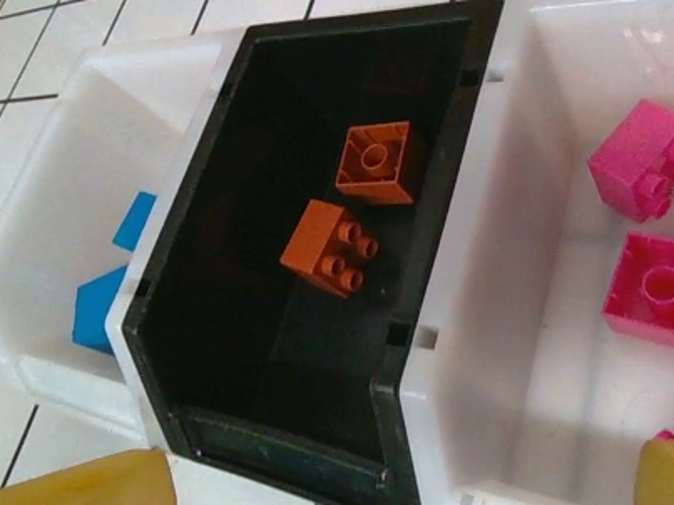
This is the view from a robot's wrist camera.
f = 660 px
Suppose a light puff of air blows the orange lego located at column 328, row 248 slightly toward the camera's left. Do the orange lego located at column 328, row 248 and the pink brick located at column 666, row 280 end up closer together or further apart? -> Further apart
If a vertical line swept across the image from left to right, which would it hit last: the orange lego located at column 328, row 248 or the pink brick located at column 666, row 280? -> The pink brick
